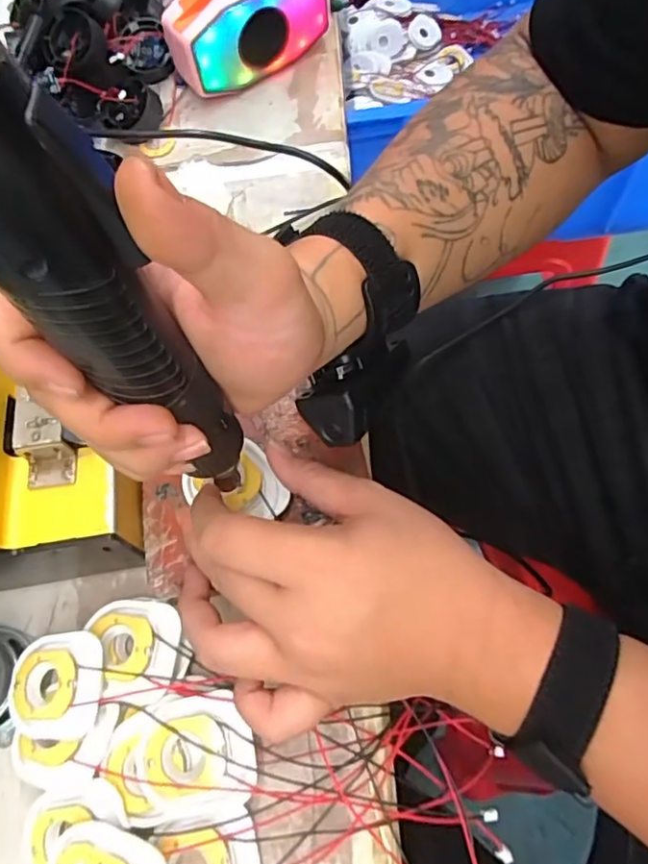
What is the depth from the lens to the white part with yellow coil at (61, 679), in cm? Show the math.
Opposite edges: (56, 634), (56, 740)
Physical size parallel to the image plane ≈ 5.6 cm
Size in the image = 740 - 634 = 106 px
Focal length ≈ 580 px
Distance = focal length × physical size / size in the image = 580 × 5.6 / 106 = 30.6 cm
